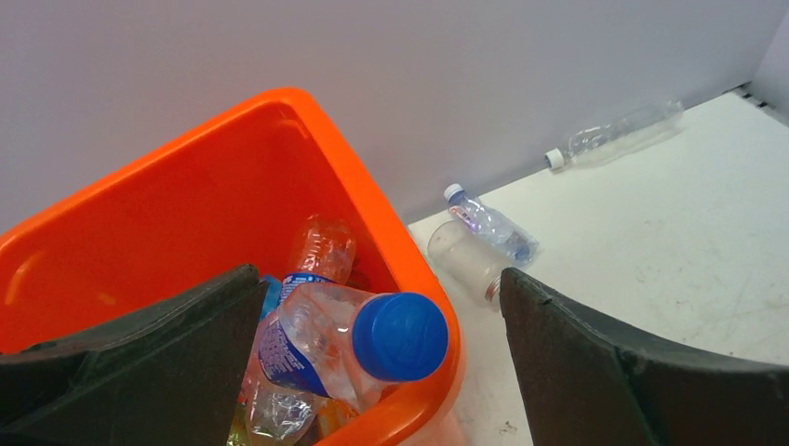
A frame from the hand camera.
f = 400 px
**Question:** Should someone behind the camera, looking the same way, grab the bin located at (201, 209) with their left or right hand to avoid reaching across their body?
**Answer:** left

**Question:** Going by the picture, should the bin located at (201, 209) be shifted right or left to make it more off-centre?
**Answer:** left

